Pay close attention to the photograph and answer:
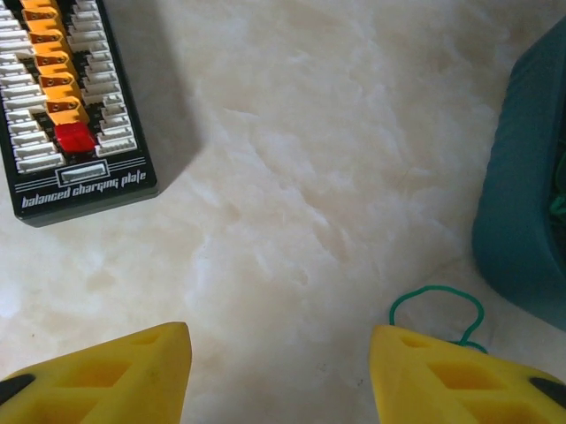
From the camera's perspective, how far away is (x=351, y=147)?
9.29 inches

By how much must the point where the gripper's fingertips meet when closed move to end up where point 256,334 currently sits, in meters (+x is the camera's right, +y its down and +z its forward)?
(-0.012, 0.031, 0.096)

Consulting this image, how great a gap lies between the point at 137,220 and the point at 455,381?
0.553 feet

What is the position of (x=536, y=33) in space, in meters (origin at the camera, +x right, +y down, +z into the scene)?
(0.235, -0.165, 0.312)

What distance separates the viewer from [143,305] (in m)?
0.181

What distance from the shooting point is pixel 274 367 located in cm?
18.8

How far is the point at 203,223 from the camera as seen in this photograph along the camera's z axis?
200 mm

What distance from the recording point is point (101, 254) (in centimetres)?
18.3

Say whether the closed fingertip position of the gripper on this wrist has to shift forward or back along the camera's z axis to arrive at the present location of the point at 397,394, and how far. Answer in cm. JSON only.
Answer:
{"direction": "back", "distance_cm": 1.9}

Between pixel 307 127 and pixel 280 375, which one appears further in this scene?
pixel 307 127

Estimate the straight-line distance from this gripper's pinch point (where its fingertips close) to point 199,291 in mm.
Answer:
105

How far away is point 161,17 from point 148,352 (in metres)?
0.230

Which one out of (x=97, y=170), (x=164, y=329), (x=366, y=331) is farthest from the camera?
(x=366, y=331)

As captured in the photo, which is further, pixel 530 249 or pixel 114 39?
pixel 114 39

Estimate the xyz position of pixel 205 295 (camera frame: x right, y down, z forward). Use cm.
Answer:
(-3.9, 4.4, 18.9)

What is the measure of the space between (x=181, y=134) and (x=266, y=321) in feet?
0.399

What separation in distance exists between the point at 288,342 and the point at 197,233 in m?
0.079

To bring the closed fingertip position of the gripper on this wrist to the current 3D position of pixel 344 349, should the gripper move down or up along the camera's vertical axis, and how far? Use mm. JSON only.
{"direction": "down", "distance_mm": 43}

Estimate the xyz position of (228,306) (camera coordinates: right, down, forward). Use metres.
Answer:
(-0.027, 0.050, 0.191)

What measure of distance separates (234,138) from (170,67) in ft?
0.205

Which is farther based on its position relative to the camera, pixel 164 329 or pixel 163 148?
pixel 163 148

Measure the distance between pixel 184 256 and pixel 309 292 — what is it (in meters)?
0.075

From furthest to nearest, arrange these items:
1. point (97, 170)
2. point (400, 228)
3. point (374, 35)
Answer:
point (374, 35)
point (400, 228)
point (97, 170)

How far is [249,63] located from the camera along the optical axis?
0.236m

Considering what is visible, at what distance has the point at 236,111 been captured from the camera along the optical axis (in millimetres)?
224

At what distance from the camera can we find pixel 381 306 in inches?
8.28

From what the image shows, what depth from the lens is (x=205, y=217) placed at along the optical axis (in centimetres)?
20.1
